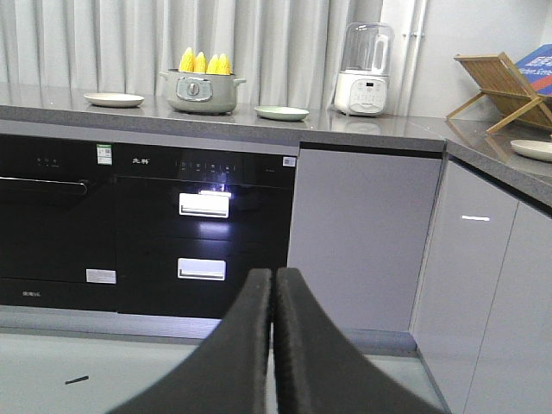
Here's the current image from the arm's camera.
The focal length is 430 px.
From the viewpoint of this photo, the point at (335, 103) is 1.8 m away.
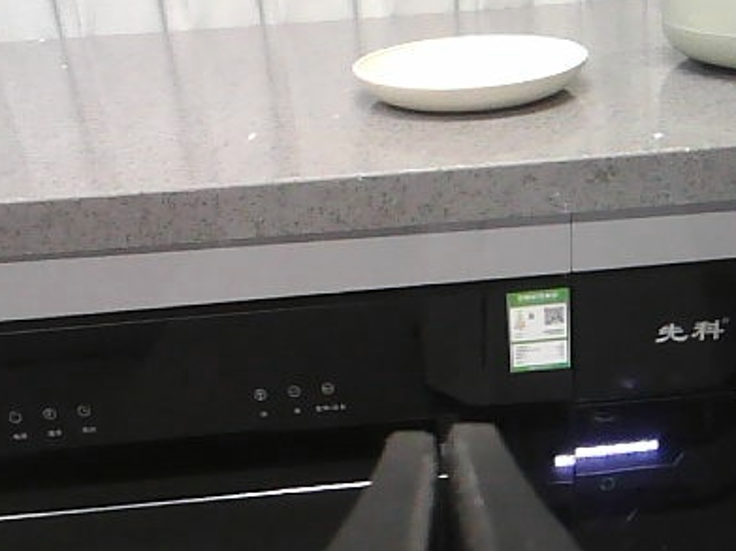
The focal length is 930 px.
From the viewpoint of this photo, the point at (701, 279) is 0.6 m away.
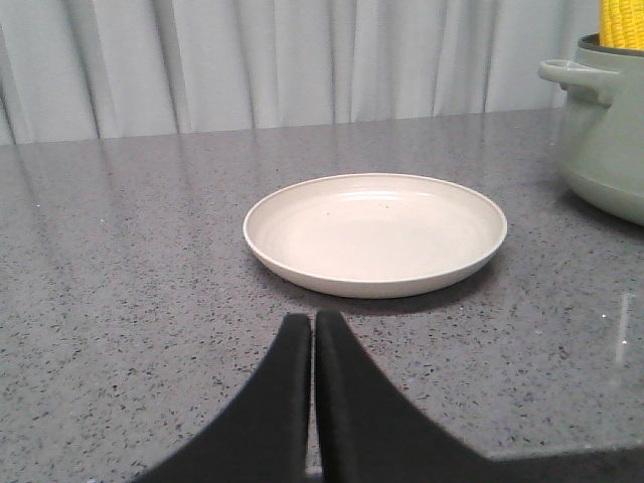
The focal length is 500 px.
From the viewpoint of this photo, the point at (151, 39) is 0.7 m away.
